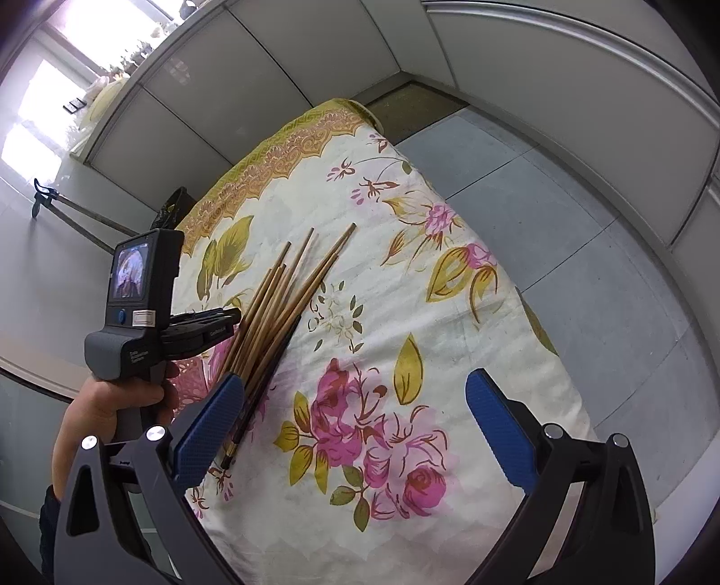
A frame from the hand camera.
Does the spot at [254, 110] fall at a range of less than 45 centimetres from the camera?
Nope.
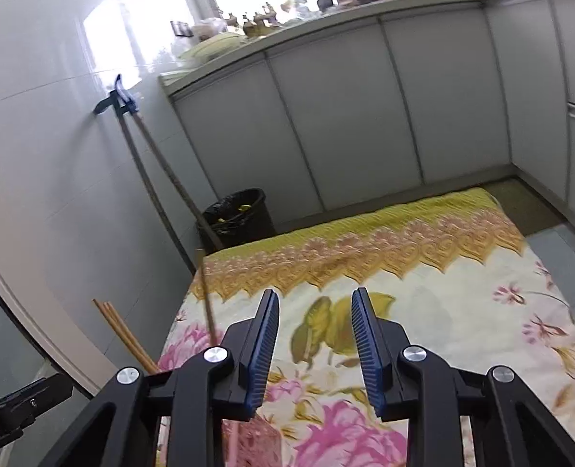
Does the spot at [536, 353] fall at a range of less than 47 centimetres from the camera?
Yep.
